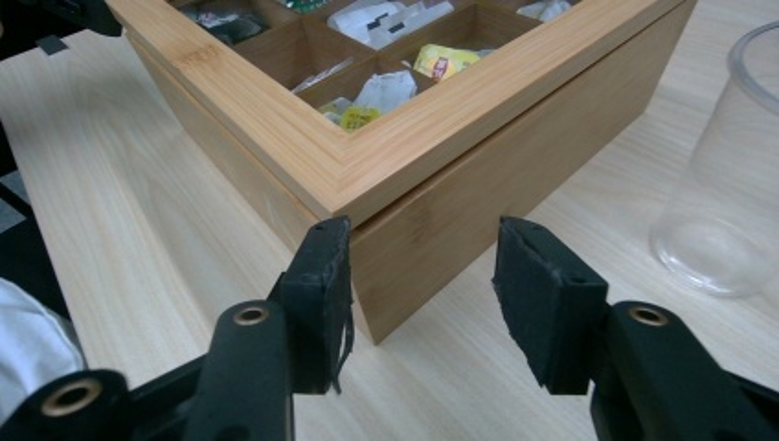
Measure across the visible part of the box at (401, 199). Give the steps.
True span ≈ 13.5 cm
Edges: (401, 39), (401, 322)
Span in the image = 322 − 39 = 283 px
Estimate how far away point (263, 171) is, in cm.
15.0
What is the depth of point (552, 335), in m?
0.072
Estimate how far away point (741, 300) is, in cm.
17.3
